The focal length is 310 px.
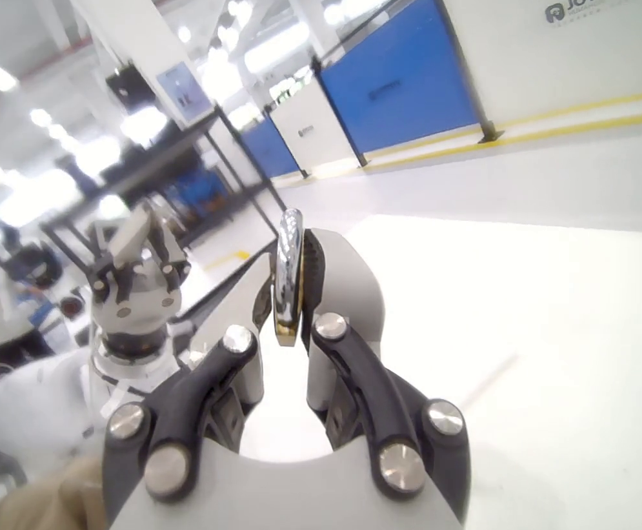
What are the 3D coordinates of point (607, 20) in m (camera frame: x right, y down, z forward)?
(1.328, -1.117, 1.344)

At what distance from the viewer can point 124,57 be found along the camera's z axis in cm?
241.5

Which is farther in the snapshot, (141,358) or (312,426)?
(312,426)

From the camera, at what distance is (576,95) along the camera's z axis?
166.8 cm

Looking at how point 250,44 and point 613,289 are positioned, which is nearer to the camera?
point 613,289

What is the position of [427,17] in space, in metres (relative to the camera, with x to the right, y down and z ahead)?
(0.668, -1.549, 1.879)

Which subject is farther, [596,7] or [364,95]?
[364,95]

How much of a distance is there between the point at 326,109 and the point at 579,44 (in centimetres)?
208.3

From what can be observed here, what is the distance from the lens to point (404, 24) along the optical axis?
2010 millimetres

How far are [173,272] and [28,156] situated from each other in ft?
20.12

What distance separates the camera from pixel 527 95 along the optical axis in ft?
6.02

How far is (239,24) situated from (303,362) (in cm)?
570.6

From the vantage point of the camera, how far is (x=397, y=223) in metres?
0.68

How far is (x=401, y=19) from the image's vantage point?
2002 millimetres

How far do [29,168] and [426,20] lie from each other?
5.60m

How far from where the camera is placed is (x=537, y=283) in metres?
0.38

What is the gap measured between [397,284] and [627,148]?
5.039ft

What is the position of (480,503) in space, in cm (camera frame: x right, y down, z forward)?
(12.7, 18.9, 24.9)

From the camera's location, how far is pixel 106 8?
219.4 centimetres

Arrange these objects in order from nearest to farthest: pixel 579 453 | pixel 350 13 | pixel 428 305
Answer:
1. pixel 579 453
2. pixel 428 305
3. pixel 350 13

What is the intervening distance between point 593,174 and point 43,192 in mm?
6268

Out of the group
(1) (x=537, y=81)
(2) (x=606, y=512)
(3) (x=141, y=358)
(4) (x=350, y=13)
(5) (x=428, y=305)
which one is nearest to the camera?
(2) (x=606, y=512)

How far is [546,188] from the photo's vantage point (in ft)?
4.85
